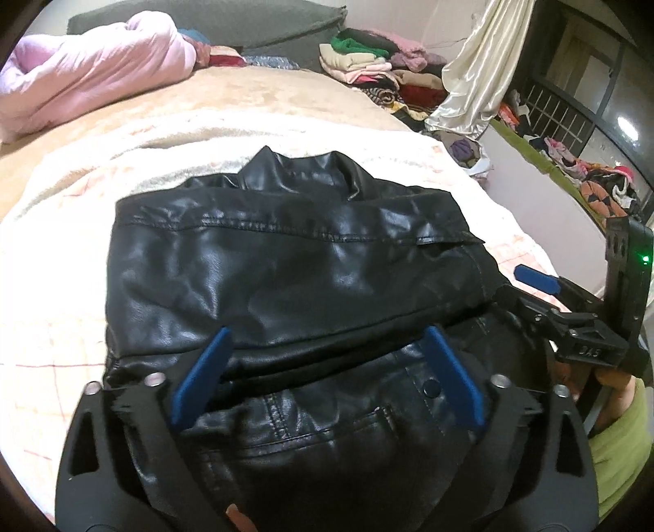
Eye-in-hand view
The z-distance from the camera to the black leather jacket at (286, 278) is 18.3 cm.
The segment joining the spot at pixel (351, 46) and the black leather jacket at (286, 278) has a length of 172.0 cm.
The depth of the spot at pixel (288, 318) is 16.0 cm.
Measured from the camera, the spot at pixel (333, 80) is 127.0 cm away.
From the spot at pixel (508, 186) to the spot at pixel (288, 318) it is 193.0 cm.
